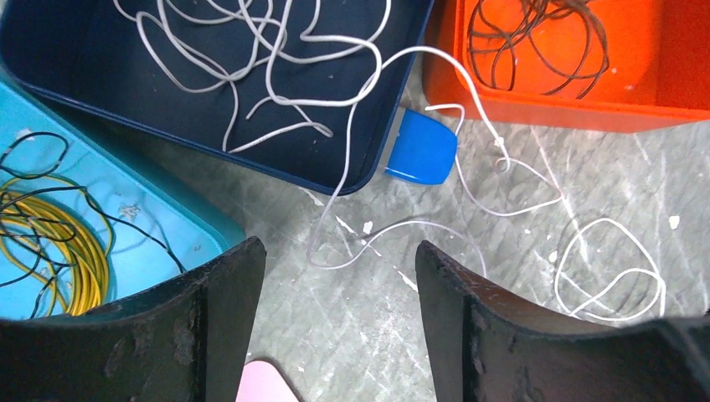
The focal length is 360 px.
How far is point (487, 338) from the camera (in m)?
0.070
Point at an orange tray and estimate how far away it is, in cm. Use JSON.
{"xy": [649, 95], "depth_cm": 27.0}
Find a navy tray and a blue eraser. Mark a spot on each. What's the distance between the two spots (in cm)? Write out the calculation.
Navy tray: at (74, 54), depth ≈ 20.7 cm
Blue eraser: at (424, 142), depth ≈ 22.7 cm
Gap across the image ≈ 21.2 cm
Depth gap = 22.7 − 20.7 = 2.0 cm
Total distance = √(gap across the image² + depth gap²) = √(21.2² + 2.0²) = 21.3 cm
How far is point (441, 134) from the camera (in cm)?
22.9
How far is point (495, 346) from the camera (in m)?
0.067
